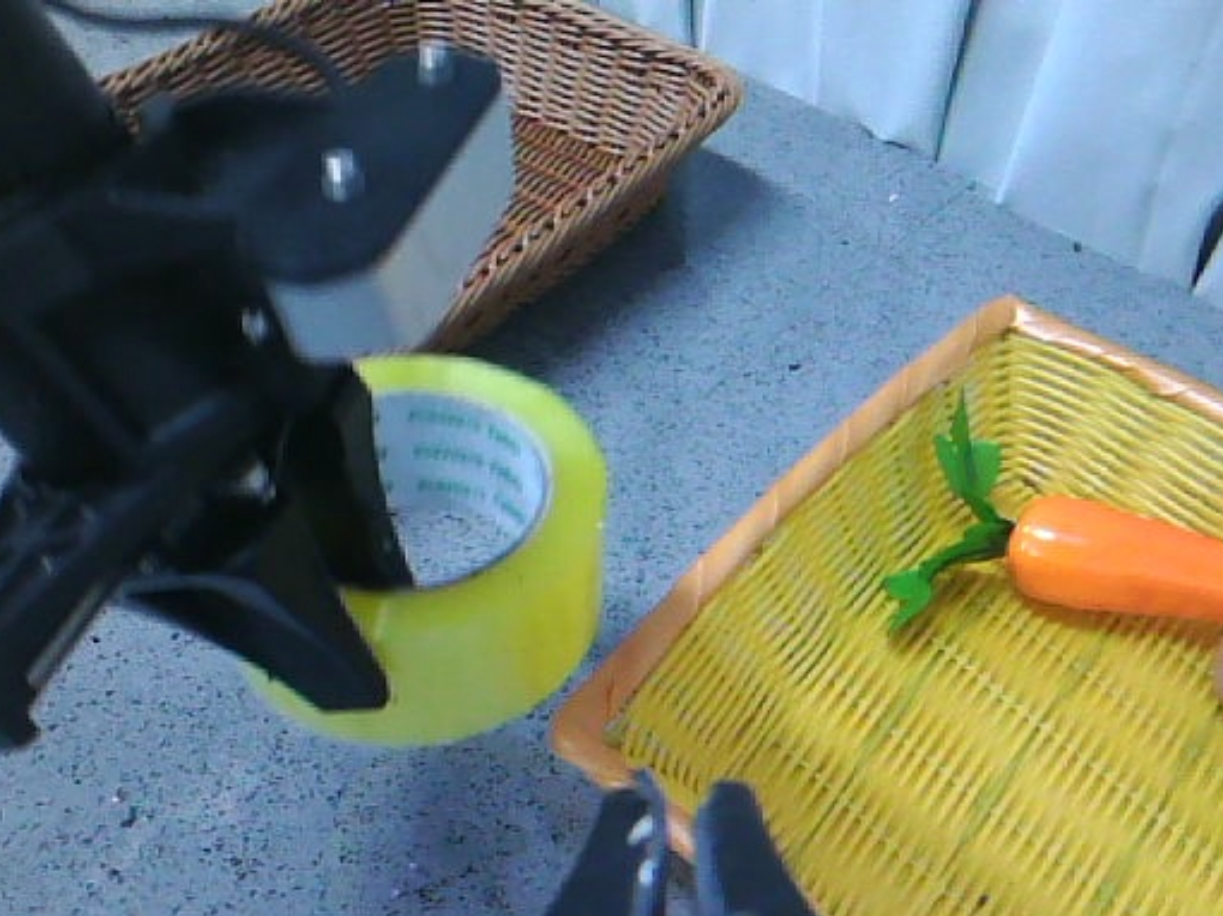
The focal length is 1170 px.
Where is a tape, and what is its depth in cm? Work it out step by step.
Location: (480, 444)
Endpoints: (392, 744), (518, 377)
Size in pixels = sqrt((518 - 392)^2 + (744 - 377)^2) = 388 px
True size: about 10.9 cm
Distance = focal length * true size / size in pixels = 1170 * 10.9 / 388 = 32.9 cm
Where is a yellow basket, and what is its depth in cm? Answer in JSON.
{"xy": [1020, 804], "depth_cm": 40.6}
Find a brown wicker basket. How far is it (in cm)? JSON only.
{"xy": [615, 101], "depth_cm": 63.2}
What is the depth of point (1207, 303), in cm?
60.4
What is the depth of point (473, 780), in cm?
40.9
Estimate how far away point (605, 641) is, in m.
0.45
